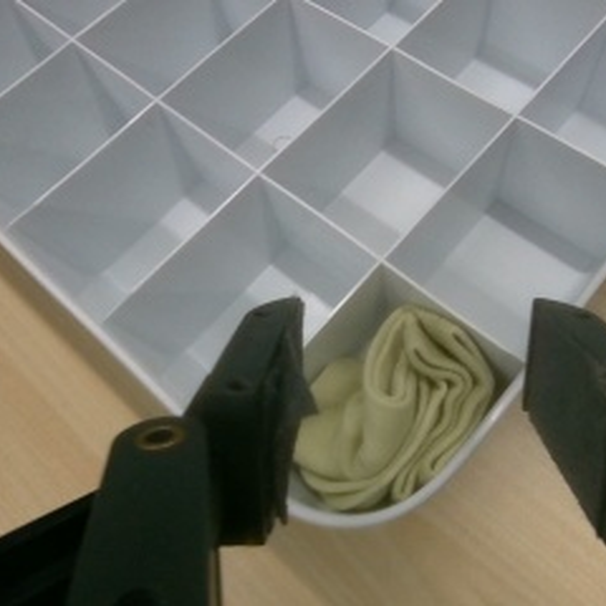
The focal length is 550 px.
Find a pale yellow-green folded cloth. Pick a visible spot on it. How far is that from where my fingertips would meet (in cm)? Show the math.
Where the fingertips would meet: at (408, 335), depth ≈ 11.2 cm
Pale yellow-green folded cloth: at (405, 407), depth ≈ 16.9 cm
Forward = object depth − fingertip depth = 16.9 − 11.2 = 5.7 cm
Right of the fingertips ≈ 0.3 cm
Down from the fingertips ≈ 2.6 cm
Total distance = √(forward² + right² + down²) = √(5.7² + 0.3² + 2.6²) = 6.3 cm
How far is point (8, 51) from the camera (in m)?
0.283
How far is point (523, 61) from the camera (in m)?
0.283
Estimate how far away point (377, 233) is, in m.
0.256
